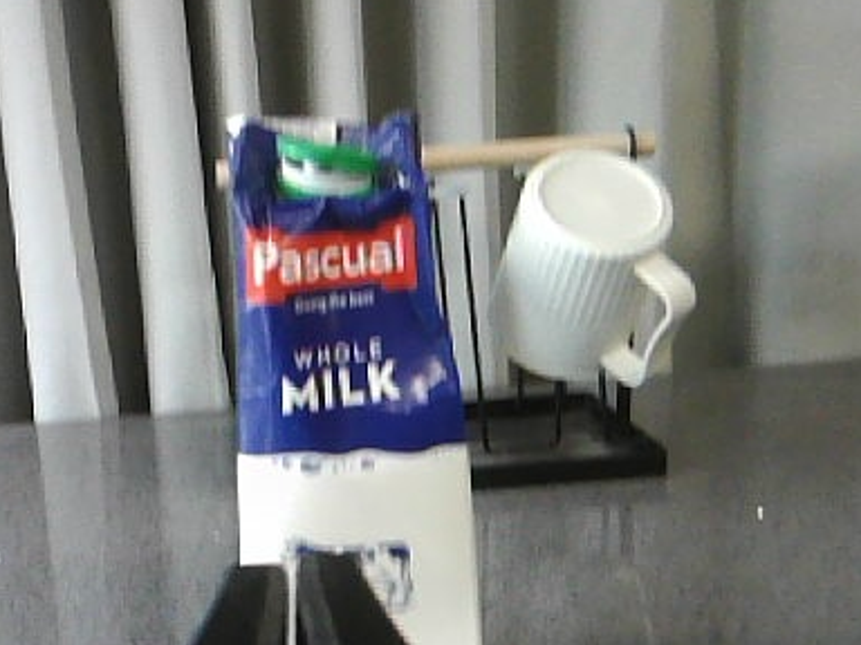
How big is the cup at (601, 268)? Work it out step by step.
True size ≈ 12.0 cm
Edge pixels: (569, 379), (632, 162)
Size in the image = sqrt((632 - 569)^2 + (379 - 162)^2) = 226 px
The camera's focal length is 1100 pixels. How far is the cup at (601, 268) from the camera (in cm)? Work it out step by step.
Depth = focal length * true size / size in the image = 1100 * 12.0 / 226 = 58.4 cm
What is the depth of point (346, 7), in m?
0.731
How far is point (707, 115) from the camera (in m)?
0.816
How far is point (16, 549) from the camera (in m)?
0.557
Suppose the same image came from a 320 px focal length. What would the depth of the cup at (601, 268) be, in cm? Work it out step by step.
Depth = focal length * true size / size in the image = 320 * 12.0 / 226 = 17.0 cm
